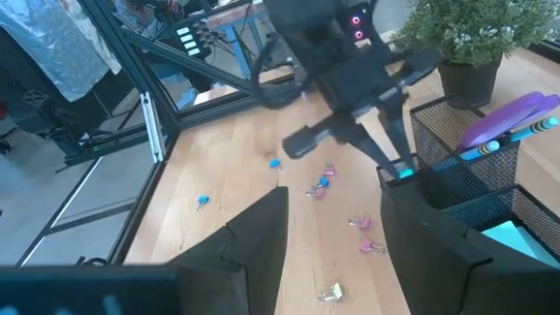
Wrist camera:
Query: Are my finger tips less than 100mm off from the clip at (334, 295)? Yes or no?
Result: No.
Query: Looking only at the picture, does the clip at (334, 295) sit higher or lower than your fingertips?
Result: Lower.
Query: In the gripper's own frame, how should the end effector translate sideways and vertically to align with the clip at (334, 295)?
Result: 14mm right / 183mm down.
